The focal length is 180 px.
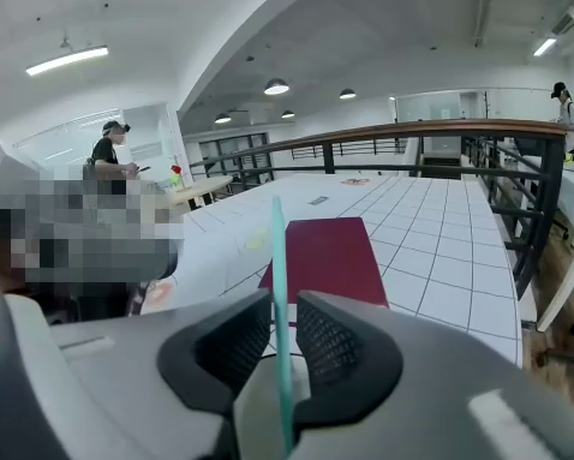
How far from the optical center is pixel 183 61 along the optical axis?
1.988 m

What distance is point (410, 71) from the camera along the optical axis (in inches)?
121.51

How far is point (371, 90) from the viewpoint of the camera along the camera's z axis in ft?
13.568

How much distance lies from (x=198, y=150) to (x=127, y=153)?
2588mm

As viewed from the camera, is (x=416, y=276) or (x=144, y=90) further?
(x=144, y=90)

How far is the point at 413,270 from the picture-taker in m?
0.255

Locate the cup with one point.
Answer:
[258, 429]

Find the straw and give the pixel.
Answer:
(279, 261)

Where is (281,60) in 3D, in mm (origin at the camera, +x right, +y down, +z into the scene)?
(-116, -4102, 3278)

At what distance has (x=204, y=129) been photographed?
4596mm

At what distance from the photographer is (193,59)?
172.1 centimetres

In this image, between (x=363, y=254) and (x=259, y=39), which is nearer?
(x=363, y=254)

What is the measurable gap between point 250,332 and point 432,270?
0.291m

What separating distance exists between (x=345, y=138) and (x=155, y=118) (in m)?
3.803

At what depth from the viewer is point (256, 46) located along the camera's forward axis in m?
2.543

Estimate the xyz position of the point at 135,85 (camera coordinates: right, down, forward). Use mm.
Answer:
(-2803, -2514, 2042)

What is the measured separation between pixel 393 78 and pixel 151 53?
5858mm

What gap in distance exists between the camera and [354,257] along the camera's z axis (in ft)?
0.847

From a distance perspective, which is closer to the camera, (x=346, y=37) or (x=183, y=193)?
(x=183, y=193)
